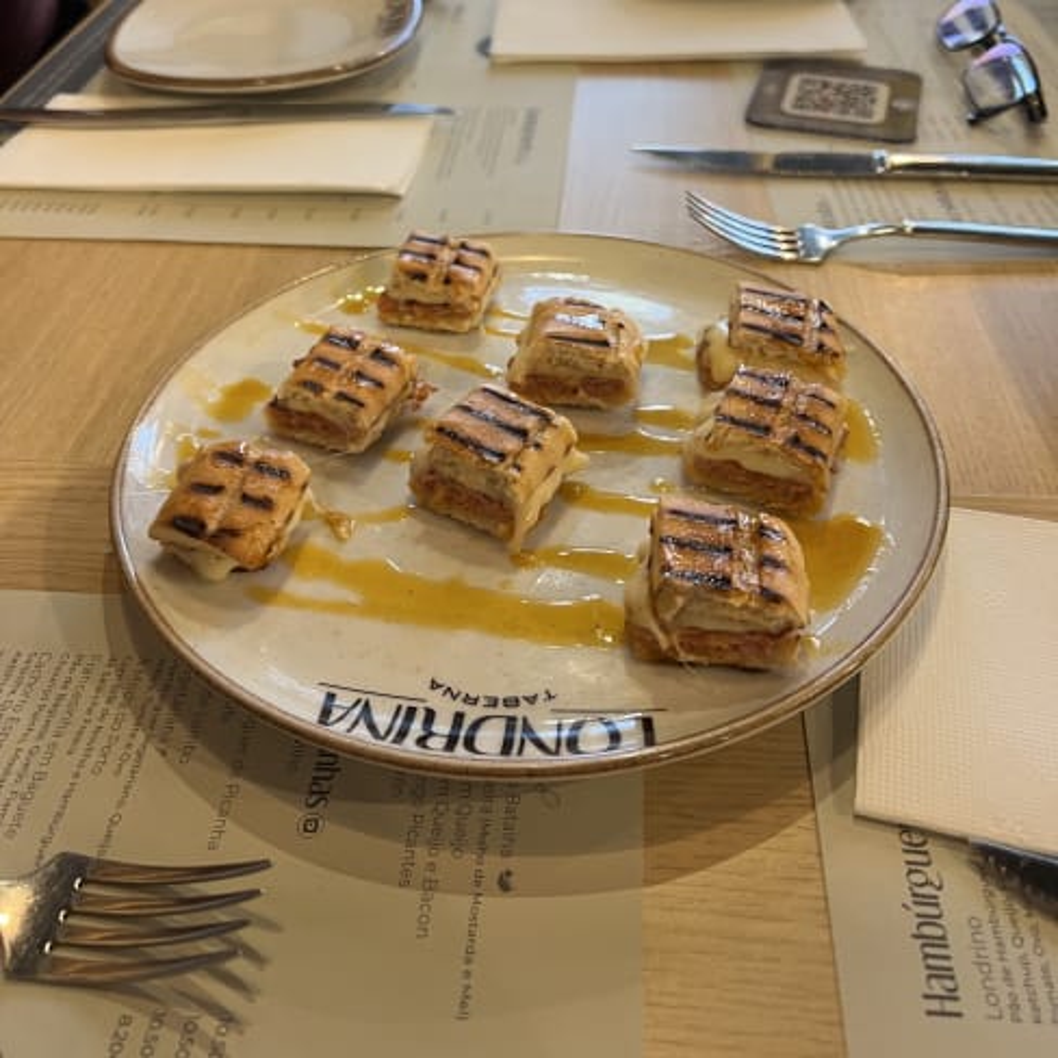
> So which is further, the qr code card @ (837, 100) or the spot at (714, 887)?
qr code card @ (837, 100)
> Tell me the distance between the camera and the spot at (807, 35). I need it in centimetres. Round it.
76
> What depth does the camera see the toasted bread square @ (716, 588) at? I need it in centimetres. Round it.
40
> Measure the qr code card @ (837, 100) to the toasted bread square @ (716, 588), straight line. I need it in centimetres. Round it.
40
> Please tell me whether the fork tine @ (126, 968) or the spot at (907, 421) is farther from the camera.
spot at (907, 421)
